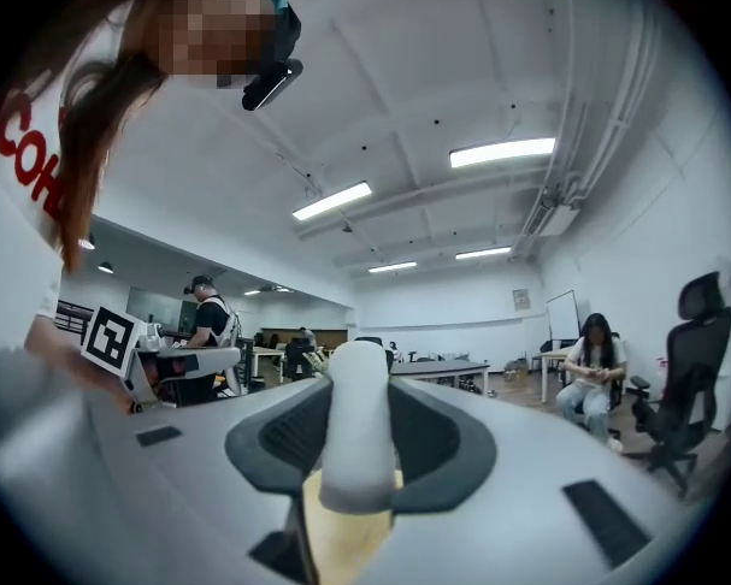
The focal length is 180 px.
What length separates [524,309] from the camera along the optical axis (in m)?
3.899

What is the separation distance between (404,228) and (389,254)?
911 millimetres

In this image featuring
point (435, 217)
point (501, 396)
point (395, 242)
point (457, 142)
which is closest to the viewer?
point (457, 142)

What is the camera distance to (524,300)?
393.0cm

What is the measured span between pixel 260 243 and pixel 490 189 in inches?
165.71

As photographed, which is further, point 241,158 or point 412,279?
point 412,279

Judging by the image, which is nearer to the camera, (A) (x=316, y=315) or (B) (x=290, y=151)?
(B) (x=290, y=151)

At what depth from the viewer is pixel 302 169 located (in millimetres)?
2456

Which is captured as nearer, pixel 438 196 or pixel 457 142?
pixel 457 142

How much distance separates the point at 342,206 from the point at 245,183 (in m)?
1.848

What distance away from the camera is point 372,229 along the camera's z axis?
3967 millimetres

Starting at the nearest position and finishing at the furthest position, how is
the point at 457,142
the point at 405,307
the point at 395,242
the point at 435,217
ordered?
1. the point at 457,142
2. the point at 435,217
3. the point at 395,242
4. the point at 405,307

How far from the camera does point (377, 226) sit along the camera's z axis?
12.764ft

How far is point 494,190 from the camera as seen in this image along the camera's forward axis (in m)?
2.370

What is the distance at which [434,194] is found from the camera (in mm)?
2759

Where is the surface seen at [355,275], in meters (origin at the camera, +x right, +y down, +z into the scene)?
(-0.317, -0.575, 5.929)

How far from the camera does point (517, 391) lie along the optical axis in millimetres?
2500

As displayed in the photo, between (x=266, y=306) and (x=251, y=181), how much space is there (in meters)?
5.964

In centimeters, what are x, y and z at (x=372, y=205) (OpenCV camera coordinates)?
(13.6, -157.6, 308.4)

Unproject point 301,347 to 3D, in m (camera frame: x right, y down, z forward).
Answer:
(-1.124, 0.973, 3.031)

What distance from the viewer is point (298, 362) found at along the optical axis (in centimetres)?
304.7

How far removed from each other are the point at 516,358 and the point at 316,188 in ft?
18.758

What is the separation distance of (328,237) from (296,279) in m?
1.291
